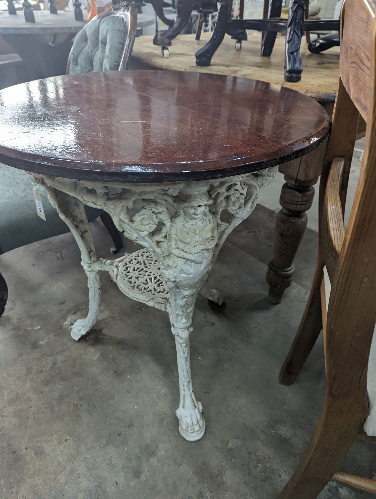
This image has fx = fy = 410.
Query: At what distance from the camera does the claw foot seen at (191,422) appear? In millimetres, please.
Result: It's about 1057 mm away.
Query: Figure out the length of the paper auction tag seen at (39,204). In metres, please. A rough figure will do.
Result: Maybe 0.09 m.
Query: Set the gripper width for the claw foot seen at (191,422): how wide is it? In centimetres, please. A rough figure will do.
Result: About 7 cm across.
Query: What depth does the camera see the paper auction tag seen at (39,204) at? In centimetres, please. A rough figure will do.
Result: I'd say 106 cm.
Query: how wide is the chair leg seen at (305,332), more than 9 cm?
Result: No.
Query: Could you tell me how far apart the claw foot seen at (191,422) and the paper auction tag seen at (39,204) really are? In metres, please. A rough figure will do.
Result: Looks like 0.69 m.
